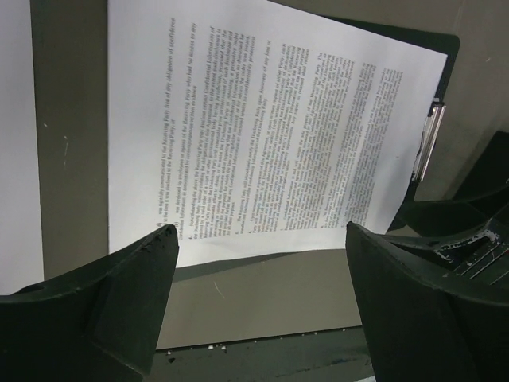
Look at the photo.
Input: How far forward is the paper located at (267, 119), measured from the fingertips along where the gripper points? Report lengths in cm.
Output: That'd be 12.2 cm.
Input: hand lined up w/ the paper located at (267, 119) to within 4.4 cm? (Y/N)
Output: Y
